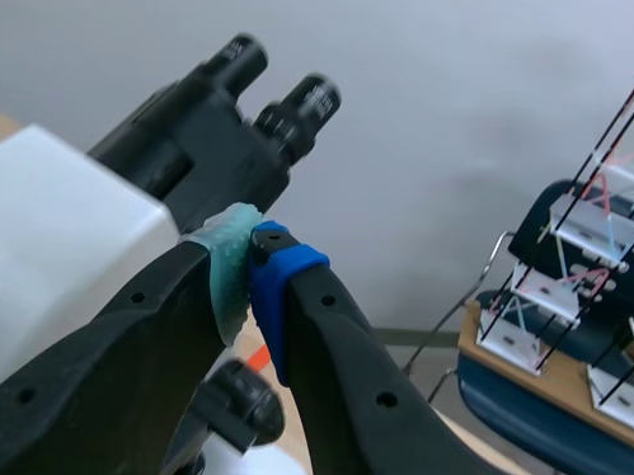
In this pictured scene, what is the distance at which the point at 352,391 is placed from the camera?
0.07 m

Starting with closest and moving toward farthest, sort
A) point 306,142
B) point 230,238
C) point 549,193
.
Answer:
point 230,238
point 306,142
point 549,193

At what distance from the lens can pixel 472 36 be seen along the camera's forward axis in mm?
1101

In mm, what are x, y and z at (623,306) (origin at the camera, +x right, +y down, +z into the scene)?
(750, 170, 1243)

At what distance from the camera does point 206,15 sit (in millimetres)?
978

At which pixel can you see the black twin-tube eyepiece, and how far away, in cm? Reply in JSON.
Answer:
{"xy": [303, 99], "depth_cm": 28.2}

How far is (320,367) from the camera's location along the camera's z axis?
79mm

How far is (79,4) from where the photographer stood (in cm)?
91.7

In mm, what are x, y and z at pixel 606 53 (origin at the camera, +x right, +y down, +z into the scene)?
(679, -432, 1177)

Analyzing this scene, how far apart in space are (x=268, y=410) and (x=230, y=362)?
47 millimetres

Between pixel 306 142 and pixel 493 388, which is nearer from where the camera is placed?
pixel 306 142

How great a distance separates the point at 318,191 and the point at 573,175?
71.3 cm

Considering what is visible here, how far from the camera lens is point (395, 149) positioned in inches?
49.32

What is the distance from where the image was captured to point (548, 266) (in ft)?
4.07

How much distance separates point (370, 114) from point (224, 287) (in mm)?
1121

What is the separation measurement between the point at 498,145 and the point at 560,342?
517 millimetres

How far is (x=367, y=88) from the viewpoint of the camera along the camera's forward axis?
1137 mm

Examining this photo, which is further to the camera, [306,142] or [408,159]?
[408,159]
